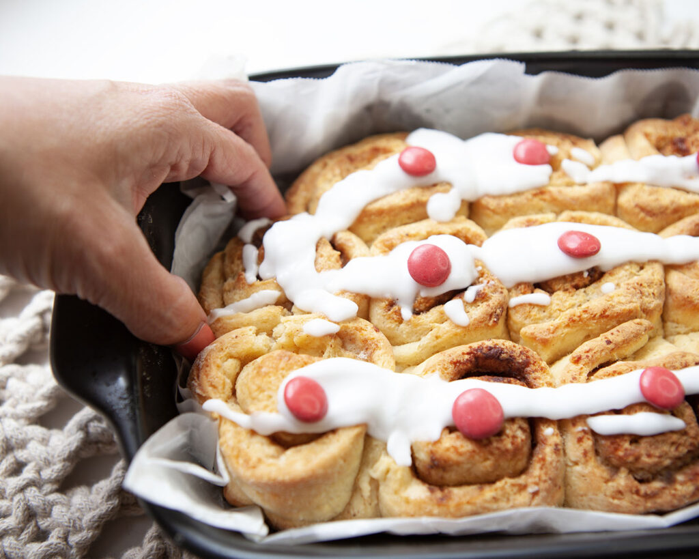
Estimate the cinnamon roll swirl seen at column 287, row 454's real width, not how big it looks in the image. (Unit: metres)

Approximately 0.059 metres

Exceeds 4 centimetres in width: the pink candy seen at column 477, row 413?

Nope

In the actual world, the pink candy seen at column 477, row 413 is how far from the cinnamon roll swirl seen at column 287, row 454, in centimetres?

Approximately 5.5 centimetres

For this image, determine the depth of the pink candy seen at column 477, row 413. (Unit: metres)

Approximately 0.262 metres

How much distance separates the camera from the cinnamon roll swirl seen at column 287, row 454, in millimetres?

Approximately 263 millimetres

